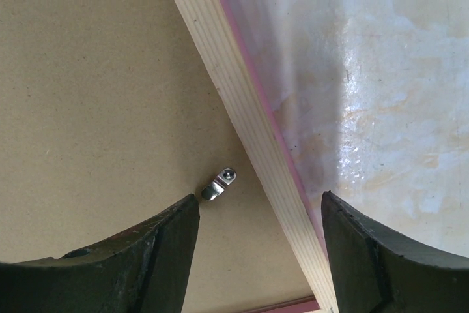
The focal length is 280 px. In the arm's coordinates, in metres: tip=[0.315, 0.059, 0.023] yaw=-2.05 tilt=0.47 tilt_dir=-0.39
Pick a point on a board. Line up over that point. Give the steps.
Board: at (88, 98)
Where the gripper would land: (260, 189)
Error right in the picture ≈ -0.084 m
Error up in the picture ≈ 0.050 m
Picture right, in the arm's axes = (cos(yaw), sin(yaw)) = (cos(-2.05), sin(-2.05)) = (-0.461, -0.887)
Picture up, in the arm's axes = (-sin(yaw), cos(yaw)) = (0.887, -0.461)
Move = error right · picture right + error up · picture up = -0.084 · (-0.461, -0.887) + 0.050 · (0.887, -0.461) = (0.083, 0.051) m
New position = tip + move = (0.315, 0.059) + (0.083, 0.051) = (0.398, 0.110) m
Distance to move = √(0.083² + 0.051²) = 0.097 m
Lined up to begin with (within 0.02 m)? 0.097 ≥ 0.02, so no
